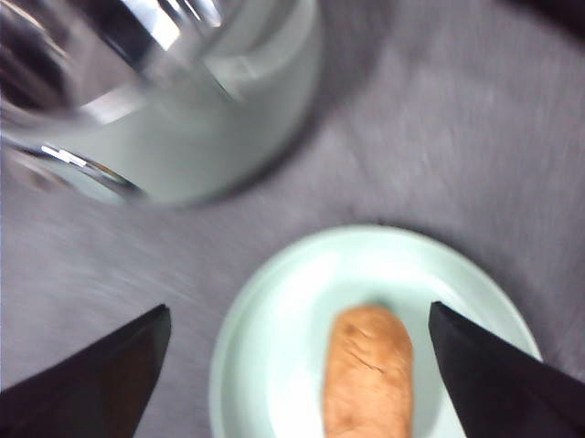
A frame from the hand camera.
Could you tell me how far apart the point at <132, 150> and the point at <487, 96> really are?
24.6 centimeters

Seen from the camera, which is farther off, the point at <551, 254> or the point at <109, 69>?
The point at <109, 69>

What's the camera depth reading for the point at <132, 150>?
23.9 centimeters

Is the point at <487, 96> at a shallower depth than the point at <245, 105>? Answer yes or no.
No

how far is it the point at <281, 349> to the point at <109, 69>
27.6 centimeters

